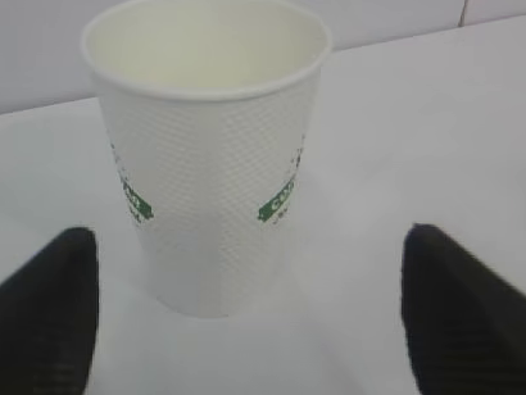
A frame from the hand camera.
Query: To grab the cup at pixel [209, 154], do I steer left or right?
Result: Left.
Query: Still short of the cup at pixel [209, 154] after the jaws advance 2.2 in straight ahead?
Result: Yes.
